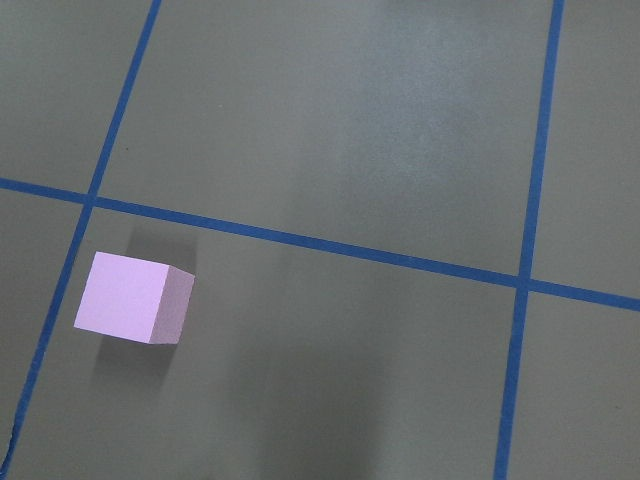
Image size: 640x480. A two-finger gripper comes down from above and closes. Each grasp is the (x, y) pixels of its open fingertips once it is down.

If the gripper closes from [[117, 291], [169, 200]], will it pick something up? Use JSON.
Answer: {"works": false, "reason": "finger_hits_object"}

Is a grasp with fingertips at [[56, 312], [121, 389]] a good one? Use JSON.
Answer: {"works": false, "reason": "slips"}

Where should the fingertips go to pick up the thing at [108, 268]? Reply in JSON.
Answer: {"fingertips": [[102, 345], [161, 253]]}

